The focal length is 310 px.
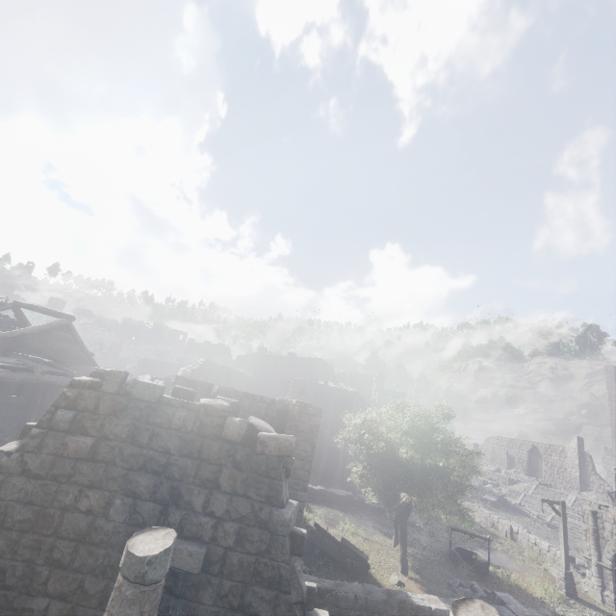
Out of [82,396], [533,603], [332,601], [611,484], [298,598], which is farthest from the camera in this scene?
[611,484]

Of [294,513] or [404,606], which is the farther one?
[404,606]

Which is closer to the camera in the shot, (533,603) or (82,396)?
(82,396)

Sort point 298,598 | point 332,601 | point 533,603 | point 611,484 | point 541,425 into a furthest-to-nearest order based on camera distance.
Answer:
point 541,425 > point 611,484 > point 533,603 > point 332,601 > point 298,598

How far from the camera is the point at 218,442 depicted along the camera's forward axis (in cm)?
597

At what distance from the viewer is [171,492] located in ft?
18.7

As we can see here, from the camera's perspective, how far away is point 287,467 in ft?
19.6

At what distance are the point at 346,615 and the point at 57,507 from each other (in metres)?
10.6

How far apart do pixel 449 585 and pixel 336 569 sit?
6.04 meters

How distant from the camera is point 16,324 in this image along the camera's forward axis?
21.5m

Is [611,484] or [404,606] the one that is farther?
[611,484]

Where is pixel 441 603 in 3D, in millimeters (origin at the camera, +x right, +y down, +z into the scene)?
(4927, 10903, 11383)

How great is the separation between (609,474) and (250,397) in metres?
61.0

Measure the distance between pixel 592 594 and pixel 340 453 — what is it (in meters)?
17.7

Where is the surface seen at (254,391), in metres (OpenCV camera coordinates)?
(-8.19, 12.77, 47.25)

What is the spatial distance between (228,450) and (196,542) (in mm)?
1558

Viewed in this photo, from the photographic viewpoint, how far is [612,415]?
163 ft

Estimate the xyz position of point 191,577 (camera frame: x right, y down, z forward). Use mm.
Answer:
(-2022, 4667, 5324)

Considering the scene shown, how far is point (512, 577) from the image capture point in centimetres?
1752

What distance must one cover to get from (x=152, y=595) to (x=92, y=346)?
67.5m

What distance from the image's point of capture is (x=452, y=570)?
56.8 ft

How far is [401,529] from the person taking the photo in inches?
645

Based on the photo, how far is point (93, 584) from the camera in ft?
17.2
